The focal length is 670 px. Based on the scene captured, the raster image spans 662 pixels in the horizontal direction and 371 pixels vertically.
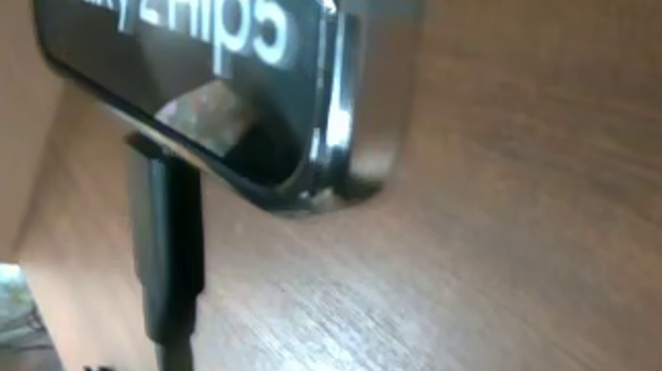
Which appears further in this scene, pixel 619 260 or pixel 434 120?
pixel 434 120

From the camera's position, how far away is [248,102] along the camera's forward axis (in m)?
0.053

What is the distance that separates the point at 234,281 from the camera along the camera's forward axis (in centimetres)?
46.5

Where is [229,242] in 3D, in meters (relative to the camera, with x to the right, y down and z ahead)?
(-0.072, 0.040, 0.478)

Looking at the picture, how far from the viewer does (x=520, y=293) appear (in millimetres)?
294

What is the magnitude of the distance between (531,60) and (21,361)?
2620 millimetres

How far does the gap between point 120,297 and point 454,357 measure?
37.8 centimetres

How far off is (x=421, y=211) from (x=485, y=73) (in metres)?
0.076

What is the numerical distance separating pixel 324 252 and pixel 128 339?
0.262m

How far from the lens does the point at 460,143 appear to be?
13.18 inches

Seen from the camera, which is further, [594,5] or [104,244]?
[104,244]

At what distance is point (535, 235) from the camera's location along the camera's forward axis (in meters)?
0.293

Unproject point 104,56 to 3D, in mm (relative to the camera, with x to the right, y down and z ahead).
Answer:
(-26, -15, 77)

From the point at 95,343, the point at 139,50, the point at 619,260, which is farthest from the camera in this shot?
the point at 95,343

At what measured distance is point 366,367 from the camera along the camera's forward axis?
14.00 inches

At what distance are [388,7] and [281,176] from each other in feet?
0.050

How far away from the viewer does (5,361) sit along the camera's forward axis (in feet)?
8.093

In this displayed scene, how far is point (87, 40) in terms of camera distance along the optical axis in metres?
0.080

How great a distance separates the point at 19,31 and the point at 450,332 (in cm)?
67.0

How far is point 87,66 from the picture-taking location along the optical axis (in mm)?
82

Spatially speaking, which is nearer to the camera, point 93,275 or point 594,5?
point 594,5

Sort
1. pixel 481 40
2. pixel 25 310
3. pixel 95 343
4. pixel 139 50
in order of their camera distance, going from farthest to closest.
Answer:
pixel 25 310 > pixel 95 343 > pixel 481 40 > pixel 139 50

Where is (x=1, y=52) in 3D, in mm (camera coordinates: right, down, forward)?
(-384, -155, 775)
